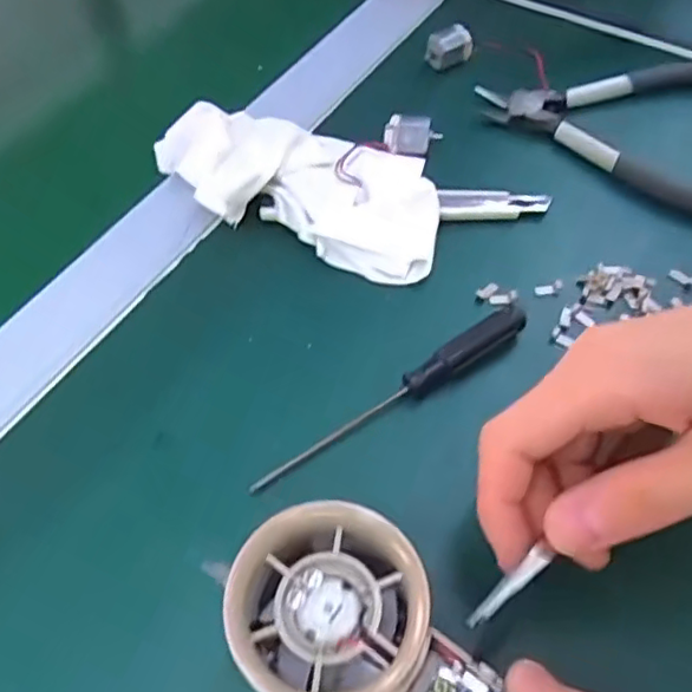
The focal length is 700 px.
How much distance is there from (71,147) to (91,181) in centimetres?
6.1

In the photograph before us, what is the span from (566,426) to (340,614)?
0.09 metres

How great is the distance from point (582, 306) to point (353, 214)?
113mm

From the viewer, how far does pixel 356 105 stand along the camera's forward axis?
41.7cm

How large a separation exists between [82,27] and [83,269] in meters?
0.82

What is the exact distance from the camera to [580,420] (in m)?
0.21

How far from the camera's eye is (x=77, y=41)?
3.298 ft

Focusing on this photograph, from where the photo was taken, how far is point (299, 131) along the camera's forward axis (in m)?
0.35

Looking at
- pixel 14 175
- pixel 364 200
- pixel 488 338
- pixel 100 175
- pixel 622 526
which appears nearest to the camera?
pixel 622 526

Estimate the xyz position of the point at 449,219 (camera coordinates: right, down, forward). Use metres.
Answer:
(0.051, -0.062, 0.343)

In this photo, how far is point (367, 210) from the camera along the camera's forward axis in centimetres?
33.1

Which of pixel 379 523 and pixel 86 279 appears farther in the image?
pixel 86 279

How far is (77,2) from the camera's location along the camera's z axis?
96.5 centimetres

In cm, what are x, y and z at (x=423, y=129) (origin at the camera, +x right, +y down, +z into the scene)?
(4.0, -11.3, 36.4)

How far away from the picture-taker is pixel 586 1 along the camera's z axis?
430 mm

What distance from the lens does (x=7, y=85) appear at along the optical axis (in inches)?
37.29

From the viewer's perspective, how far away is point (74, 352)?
0.32m

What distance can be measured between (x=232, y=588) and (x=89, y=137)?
1.03 meters

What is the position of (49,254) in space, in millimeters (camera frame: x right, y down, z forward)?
(-448, -138, 1057)

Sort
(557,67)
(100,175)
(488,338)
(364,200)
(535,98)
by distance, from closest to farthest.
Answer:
(488,338) < (364,200) < (535,98) < (557,67) < (100,175)

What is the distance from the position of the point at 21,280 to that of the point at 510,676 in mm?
993

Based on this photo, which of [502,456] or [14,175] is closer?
[502,456]

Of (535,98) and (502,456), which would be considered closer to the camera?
(502,456)
